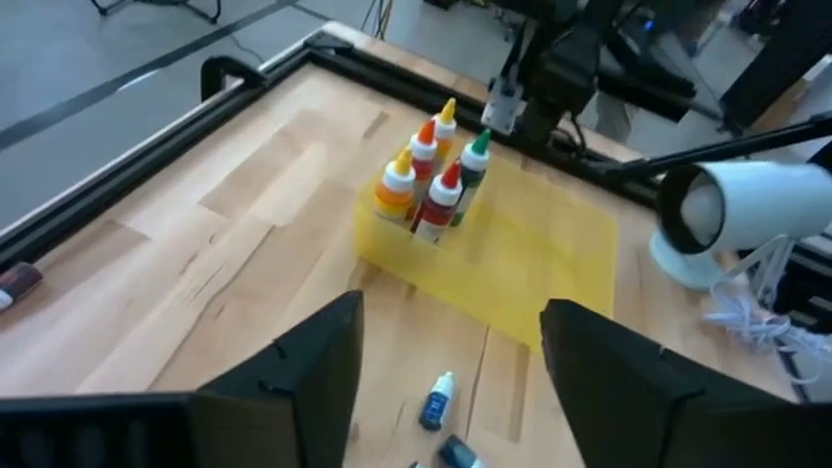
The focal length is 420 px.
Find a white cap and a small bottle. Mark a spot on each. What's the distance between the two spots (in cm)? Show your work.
White cap: at (397, 182), depth ≈ 36.5 cm
Small bottle: at (440, 397), depth ≈ 32.6 cm
Gap across the image ≈ 17.5 cm
Depth gap = 36.5 - 32.6 = 3.9 cm
Straight-line distance = √(gap across the image² + depth gap²) = √(17.5² + 3.9²) = 17.9 cm
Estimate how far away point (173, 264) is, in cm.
35.4
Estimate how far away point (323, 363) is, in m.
0.070
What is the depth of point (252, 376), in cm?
6.3
